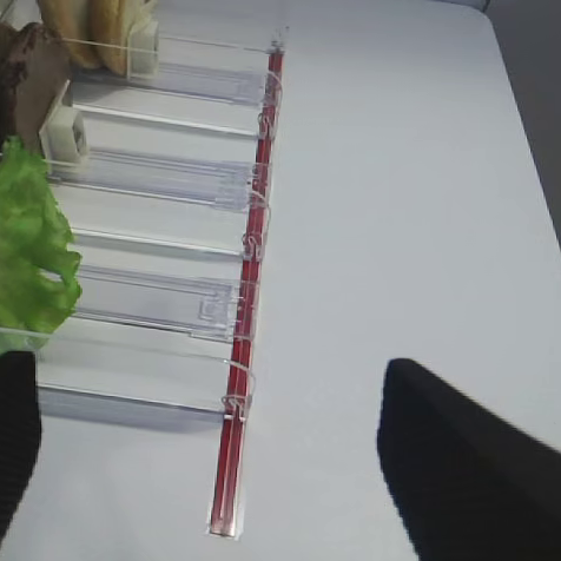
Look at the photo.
To look directly at the lettuce at pixel (11,277), should a person facing the camera head-on turn left or right?
=> right
Suppose the lettuce at pixel (11,277) is slid to the right in the camera's view while the gripper stays still. Relative to the gripper, is the lettuce at pixel (11,277) moving toward it or away from it?
=> toward it
